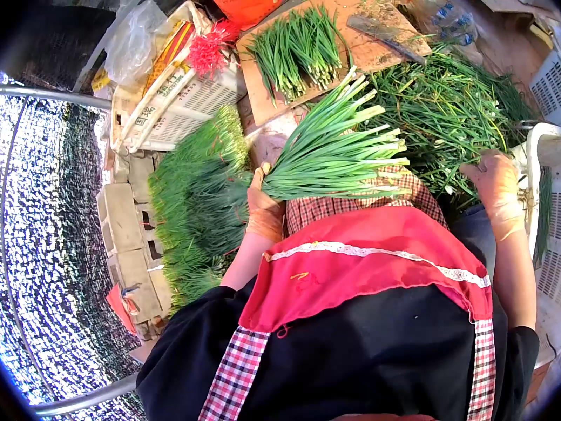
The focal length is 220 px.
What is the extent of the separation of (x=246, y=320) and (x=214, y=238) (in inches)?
34.35

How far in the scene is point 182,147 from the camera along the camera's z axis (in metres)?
1.00

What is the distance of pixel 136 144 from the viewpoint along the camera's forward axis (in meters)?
0.80

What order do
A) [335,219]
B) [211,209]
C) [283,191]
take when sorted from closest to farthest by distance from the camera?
[335,219] < [283,191] < [211,209]

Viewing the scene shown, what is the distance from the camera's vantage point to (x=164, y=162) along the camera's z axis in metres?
1.08

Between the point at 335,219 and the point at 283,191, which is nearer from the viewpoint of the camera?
the point at 335,219

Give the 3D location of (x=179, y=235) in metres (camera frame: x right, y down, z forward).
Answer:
(-0.555, 0.140, 1.090)

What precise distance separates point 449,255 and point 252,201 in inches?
13.04

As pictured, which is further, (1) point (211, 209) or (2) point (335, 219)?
(1) point (211, 209)

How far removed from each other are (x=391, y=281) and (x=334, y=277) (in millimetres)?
53

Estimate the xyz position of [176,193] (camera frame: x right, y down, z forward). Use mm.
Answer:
(-567, -87, 1074)

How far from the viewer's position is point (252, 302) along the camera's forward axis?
0.16 metres

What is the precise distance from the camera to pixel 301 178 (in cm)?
32.5

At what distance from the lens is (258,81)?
577 mm

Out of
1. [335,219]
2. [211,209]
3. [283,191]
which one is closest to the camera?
[335,219]

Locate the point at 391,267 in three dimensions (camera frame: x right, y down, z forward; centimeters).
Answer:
(8.1, 4.3, 14.0)

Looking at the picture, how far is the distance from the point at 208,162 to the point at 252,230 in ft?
2.14

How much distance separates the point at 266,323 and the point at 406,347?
0.377 feet

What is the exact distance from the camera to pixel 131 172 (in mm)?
1106

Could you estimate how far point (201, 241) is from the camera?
1.04m

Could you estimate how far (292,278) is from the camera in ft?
0.58

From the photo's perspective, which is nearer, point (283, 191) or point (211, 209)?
point (283, 191)

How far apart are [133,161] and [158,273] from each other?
705 mm
